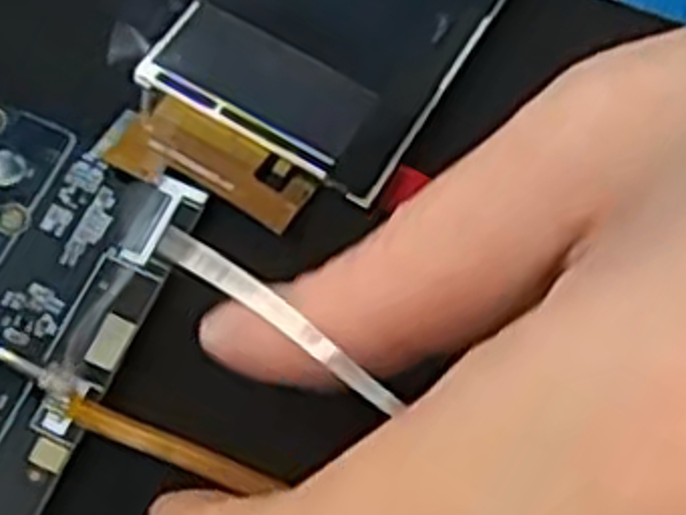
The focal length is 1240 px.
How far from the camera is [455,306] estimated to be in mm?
147

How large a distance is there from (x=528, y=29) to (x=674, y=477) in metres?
0.13

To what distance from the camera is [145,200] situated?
7.19 inches

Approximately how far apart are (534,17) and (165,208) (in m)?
0.07

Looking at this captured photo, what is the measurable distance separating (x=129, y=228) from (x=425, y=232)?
0.05 metres

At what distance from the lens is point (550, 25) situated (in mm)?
216

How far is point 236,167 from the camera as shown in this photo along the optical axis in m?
0.19

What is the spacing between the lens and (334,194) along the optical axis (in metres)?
0.19

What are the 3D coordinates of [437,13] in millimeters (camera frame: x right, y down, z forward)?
(15, -40, 209)

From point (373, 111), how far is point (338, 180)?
13mm

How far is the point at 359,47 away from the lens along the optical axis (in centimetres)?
20.3

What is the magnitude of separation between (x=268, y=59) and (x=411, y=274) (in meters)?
0.06

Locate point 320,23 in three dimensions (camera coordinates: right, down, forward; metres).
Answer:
(-0.004, -0.038, 0.205)

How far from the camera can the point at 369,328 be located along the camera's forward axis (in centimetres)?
15.1

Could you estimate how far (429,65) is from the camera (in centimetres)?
20.3

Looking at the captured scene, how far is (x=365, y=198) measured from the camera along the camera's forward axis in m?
0.19

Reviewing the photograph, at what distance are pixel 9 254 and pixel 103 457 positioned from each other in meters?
0.03

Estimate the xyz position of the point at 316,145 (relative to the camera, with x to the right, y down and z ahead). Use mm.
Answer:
(-4, -17, 193)
